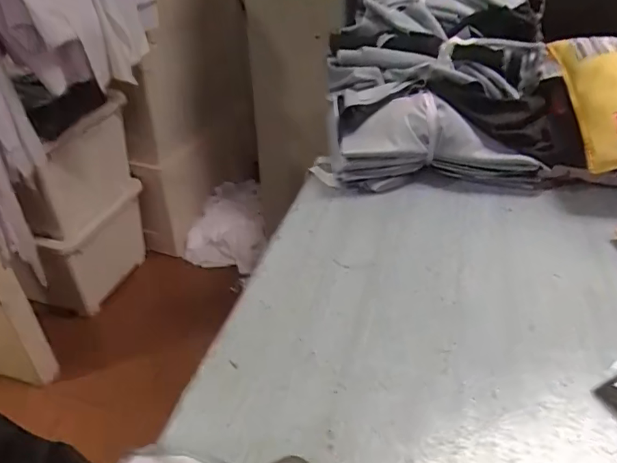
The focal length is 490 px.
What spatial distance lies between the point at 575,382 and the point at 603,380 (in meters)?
0.028

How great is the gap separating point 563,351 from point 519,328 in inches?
1.71

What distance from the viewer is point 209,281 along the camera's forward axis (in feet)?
5.034

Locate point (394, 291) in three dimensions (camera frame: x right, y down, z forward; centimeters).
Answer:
(9.5, 6.6, 54.6)

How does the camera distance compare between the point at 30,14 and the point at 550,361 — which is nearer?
the point at 550,361

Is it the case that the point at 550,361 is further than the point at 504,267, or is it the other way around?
the point at 504,267

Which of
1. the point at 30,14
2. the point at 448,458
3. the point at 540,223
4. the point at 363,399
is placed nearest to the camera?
the point at 448,458

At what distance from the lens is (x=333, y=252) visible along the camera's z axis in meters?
0.605

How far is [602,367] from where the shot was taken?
45.7 centimetres

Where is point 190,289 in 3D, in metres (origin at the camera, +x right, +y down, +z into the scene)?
(-0.357, 0.177, 1.501)

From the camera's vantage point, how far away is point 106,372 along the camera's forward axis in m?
1.388

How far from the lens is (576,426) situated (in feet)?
1.341

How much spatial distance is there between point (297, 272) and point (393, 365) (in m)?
0.165

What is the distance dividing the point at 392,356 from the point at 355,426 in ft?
0.274

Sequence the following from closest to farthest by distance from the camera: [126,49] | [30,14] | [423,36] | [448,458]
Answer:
[448,458] < [423,36] < [30,14] < [126,49]

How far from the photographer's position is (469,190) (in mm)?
743

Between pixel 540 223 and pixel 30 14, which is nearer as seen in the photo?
pixel 540 223

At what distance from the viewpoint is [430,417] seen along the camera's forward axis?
0.420 metres

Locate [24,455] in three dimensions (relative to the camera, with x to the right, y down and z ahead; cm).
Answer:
(-15.1, 11.9, 26.2)

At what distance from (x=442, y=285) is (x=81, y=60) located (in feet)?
3.394

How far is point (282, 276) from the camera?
1.882ft

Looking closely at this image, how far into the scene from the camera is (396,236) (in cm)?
62.5

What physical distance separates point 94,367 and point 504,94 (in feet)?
4.145
